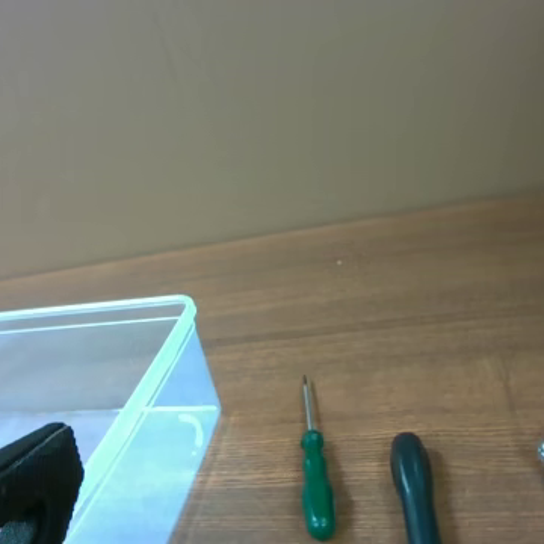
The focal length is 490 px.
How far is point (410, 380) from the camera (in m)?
0.365
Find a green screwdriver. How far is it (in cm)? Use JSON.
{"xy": [318, 491], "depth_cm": 28.1}
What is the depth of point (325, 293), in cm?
49.4
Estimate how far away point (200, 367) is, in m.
0.331
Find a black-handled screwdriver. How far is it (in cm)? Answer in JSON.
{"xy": [408, 454], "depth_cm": 28.8}
